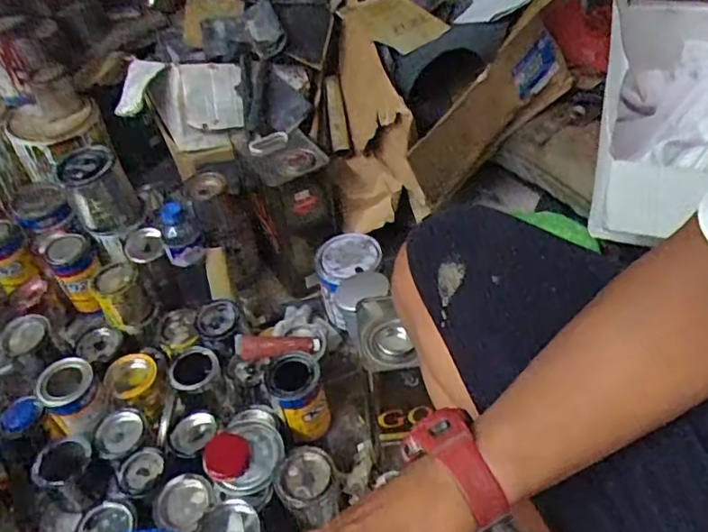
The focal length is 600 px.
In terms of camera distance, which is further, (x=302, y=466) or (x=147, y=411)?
(x=147, y=411)

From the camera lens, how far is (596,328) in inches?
14.44

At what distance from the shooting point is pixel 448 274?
1.443ft

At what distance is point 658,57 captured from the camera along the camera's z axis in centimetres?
84.0

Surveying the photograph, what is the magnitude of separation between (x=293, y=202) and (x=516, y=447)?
61.5cm

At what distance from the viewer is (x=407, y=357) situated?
0.64 m

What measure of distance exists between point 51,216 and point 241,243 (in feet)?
1.17

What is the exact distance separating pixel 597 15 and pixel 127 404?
88.0cm

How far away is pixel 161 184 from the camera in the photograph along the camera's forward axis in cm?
125.9

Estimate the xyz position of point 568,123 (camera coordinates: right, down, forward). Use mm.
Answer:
(344, -229, 962)

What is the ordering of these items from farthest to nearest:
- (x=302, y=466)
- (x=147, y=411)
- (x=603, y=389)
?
(x=147, y=411) → (x=302, y=466) → (x=603, y=389)

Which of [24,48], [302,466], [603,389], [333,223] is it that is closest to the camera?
[603,389]

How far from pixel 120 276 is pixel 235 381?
0.28m

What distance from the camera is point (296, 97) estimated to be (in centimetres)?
96.9

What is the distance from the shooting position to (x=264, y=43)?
91.3 centimetres

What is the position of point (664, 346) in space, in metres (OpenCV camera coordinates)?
(0.181, 0.047, 0.351)

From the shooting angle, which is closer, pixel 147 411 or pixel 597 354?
pixel 597 354

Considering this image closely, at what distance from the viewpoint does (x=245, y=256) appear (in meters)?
1.00

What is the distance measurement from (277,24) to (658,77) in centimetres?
53.9

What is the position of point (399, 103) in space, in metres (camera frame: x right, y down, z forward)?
(0.062, -0.223, 0.824)

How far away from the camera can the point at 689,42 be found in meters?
0.84

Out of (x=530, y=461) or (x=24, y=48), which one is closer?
(x=530, y=461)

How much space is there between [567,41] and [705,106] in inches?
8.75
